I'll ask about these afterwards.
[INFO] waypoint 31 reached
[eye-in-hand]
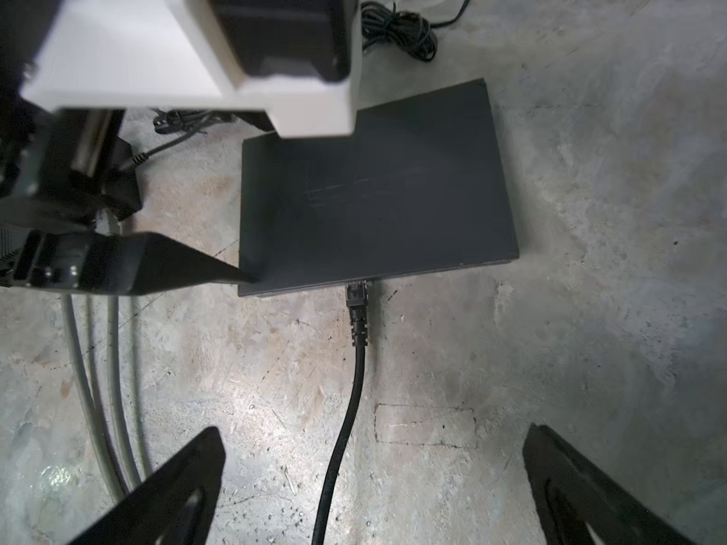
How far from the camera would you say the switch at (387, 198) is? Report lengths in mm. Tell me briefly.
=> 174 mm or so.
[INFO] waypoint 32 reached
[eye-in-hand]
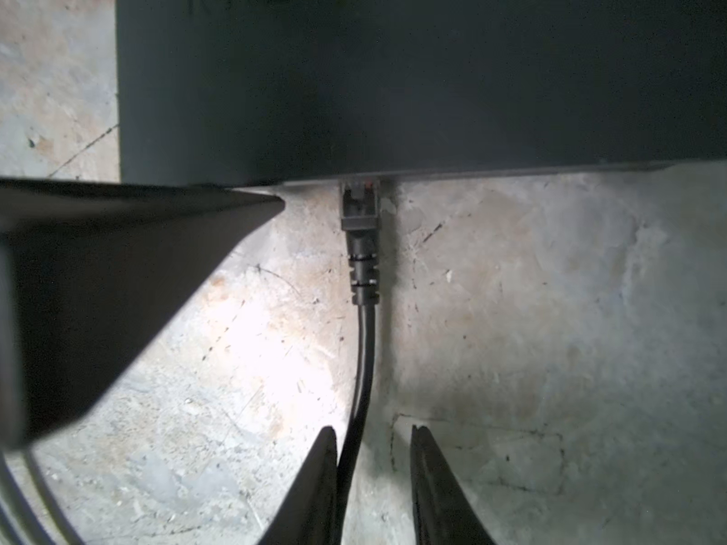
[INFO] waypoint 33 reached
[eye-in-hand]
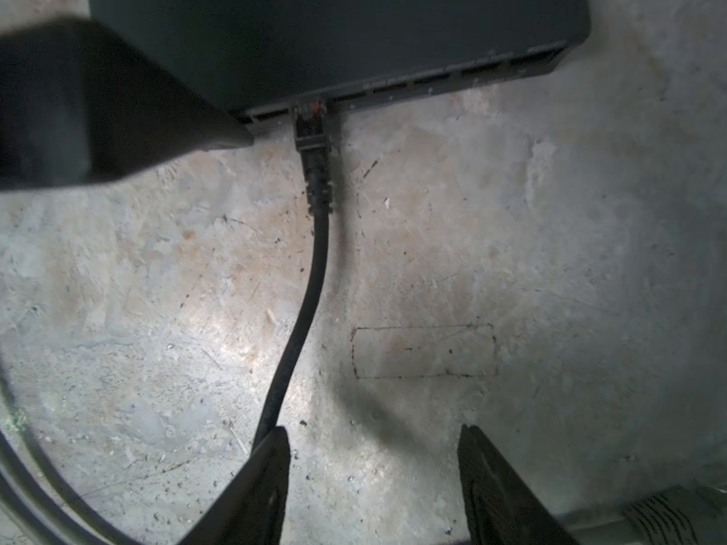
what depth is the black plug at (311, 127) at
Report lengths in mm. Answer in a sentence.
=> I'd say 102 mm.
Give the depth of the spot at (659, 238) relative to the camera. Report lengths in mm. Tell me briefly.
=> Close to 105 mm.
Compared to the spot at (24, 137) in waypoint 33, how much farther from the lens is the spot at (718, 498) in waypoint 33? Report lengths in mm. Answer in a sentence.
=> I'd say 52 mm.
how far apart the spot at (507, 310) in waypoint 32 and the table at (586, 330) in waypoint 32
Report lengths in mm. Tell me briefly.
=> approx 24 mm
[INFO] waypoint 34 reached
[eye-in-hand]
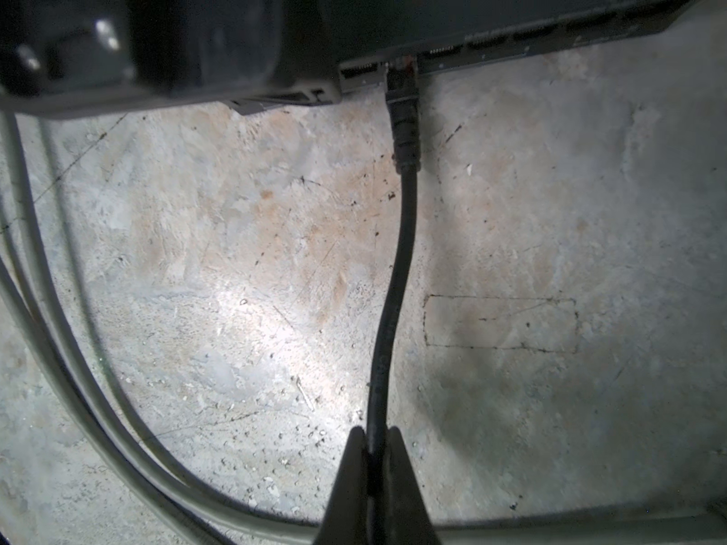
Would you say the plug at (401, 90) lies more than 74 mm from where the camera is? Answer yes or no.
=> Yes.
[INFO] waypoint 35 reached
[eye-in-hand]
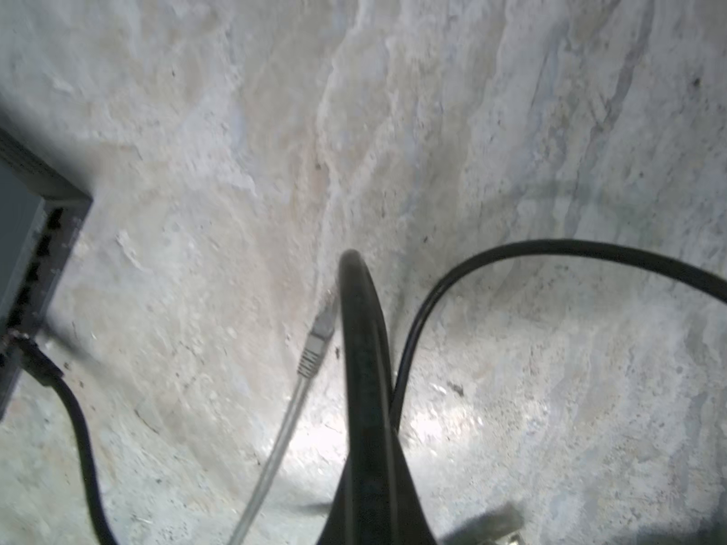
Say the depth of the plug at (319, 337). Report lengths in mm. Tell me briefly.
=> Roughly 157 mm from the viewpoint.
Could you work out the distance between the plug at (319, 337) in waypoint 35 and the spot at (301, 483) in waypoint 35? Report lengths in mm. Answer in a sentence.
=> They're about 77 mm apart.
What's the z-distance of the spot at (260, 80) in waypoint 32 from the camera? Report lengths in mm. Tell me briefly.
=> Maybe 87 mm.
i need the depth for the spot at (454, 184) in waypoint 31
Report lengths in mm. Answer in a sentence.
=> It's 165 mm away.
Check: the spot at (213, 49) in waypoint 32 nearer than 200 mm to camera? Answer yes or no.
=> Yes.
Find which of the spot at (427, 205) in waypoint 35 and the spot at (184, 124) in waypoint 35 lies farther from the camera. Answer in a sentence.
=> That would be the spot at (184, 124) in waypoint 35.
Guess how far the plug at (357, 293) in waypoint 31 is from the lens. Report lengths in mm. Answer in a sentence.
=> That's 174 mm.
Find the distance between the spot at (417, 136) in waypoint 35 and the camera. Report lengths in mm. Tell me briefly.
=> Approximately 138 mm.
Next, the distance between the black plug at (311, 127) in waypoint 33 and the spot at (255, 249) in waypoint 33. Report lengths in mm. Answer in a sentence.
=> I'd say 52 mm.
